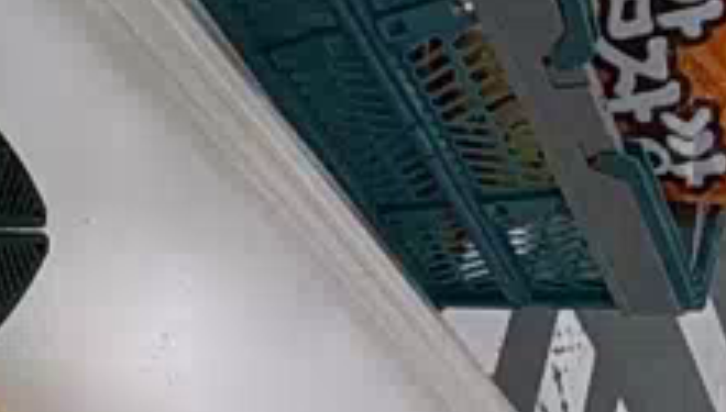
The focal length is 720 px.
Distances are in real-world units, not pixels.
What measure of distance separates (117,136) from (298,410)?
6.67 inches

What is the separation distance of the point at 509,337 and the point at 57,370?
217.7 cm

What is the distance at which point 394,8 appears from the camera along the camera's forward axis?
0.308m

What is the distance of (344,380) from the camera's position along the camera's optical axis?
1.306 ft

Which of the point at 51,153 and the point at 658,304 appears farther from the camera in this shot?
the point at 658,304

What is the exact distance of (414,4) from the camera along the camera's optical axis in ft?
0.992

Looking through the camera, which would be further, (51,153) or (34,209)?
(51,153)

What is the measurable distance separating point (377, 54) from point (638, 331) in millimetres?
3370

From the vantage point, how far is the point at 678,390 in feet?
12.718

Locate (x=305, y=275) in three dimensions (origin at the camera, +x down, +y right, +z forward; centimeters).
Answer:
(3.7, -3.2, 37.7)

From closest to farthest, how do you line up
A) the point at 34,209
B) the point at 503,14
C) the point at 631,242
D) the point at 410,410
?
the point at 34,209 → the point at 503,14 → the point at 631,242 → the point at 410,410

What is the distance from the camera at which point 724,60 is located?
39.3 cm

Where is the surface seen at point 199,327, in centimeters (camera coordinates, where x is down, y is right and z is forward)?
(5.5, -7.4, 31.5)

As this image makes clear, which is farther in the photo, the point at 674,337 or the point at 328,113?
the point at 674,337

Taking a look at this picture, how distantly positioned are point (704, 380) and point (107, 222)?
4678mm

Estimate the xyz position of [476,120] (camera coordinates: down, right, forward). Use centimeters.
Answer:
(-4.0, 5.1, 34.5)

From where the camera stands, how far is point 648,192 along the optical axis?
33.4cm

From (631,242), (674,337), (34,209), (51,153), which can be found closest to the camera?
(34,209)

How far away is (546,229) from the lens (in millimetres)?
387

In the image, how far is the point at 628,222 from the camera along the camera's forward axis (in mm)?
353

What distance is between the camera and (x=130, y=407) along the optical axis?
0.920ft

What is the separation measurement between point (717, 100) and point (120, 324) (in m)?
0.318

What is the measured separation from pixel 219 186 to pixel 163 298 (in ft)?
0.201
